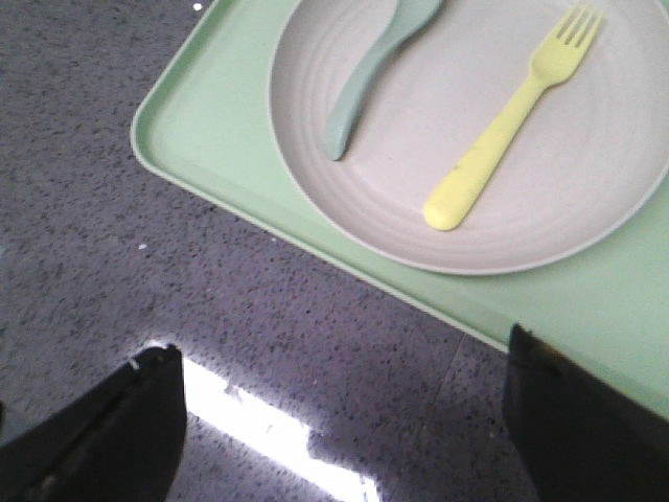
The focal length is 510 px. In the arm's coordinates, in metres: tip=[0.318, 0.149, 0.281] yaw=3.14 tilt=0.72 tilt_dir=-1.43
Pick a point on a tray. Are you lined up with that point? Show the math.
Tray: pixel (596, 303)
Going straight down, the gripper lands at: (383, 408)
Gap right in the picture ~ 0.113 m
Gap up in the picture ~ 0.049 m
Picture right, in the arm's axes = (cos(yaw), sin(yaw)) = (cos(3.14), sin(3.14)) = (-1.000, 0.002)
Picture up, in the arm's axes = (-sin(yaw), cos(yaw)) = (-0.002, -1.000)
Move = gap right * picture right + gap up * picture up = 0.113 * (-1.000, 0.002) + 0.049 * (-0.002, -1.000) = (-0.113, -0.049) m
New position = tip + move = (0.318, 0.149) + (-0.113, -0.049) = (0.205, 0.100) m
Length of the move = sqrt((-0.113)**2 + (-0.049)**2) = 0.123 m
Lined up (within 0.02 m)? 0.123 >= 0.02, so no
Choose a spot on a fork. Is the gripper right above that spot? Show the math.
Fork: pixel (556, 60)
Going straight down, the gripper lands at: (383, 408)
Gap right in the picture ~ 0.115 m
Gap up in the picture ~ 0.196 m
Picture right, in the arm's axes = (cos(yaw), sin(yaw)) = (cos(3.14), sin(3.14)) = (-1.000, 0.002)
Picture up, in the arm's axes = (-sin(yaw), cos(yaw)) = (-0.002, -1.000)
Move = gap right * picture right + gap up * picture up = 0.115 * (-1.000, 0.002) + 0.196 * (-0.002, -1.000) = (-0.115, -0.196) m
New position = tip + move = (0.318, 0.149) + (-0.115, -0.196) = (0.203, -0.047) m
Length of the move = sqrt((-0.115)**2 + (-0.196)**2) = 0.227 m
Lined up (within 0.02 m)? 0.227 >= 0.02, so no
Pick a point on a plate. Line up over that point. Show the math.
Plate: pixel (583, 162)
Going straight down, the gripper lands at: (383, 408)
Gap right in the picture ~ 0.120 m
Gap up in the picture ~ 0.129 m
Picture right, in the arm's axes = (cos(yaw), sin(yaw)) = (cos(3.14), sin(3.14)) = (-1.000, 0.002)
Picture up, in the arm's axes = (-sin(yaw), cos(yaw)) = (-0.002, -1.000)
Move = gap right * picture right + gap up * picture up = 0.120 * (-1.000, 0.002) + 0.129 * (-0.002, -1.000) = (-0.120, -0.129) m
New position = tip + move = (0.318, 0.149) + (-0.120, -0.129) = (0.198, 0.020) m
Length of the move = sqrt((-0.120)**2 + (-0.129)**2) = 0.176 m
Lined up before moving (within 0.02 m)? 0.176 >= 0.02, so no
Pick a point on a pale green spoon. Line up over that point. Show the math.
Pale green spoon: pixel (410, 18)
Going straight down, the gripper lands at: (383, 408)
Gap right in the picture ~ 0.031 m
Gap up in the picture ~ 0.233 m
Picture right, in the arm's axes = (cos(yaw), sin(yaw)) = (cos(3.14), sin(3.14)) = (-1.000, 0.002)
Picture up, in the arm's axes = (-sin(yaw), cos(yaw)) = (-0.002, -1.000)
Move = gap right * picture right + gap up * picture up = 0.031 * (-1.000, 0.002) + 0.233 * (-0.002, -1.000) = (-0.031, -0.233) m
New position = tip + move = (0.318, 0.149) + (-0.031, -0.233) = (0.287, -0.084) m
Length of the move = sqrt((-0.031)**2 + (-0.233)**2) = 0.235 m
Lined up before moving (within 0.02 m)? 0.235 >= 0.02, so no
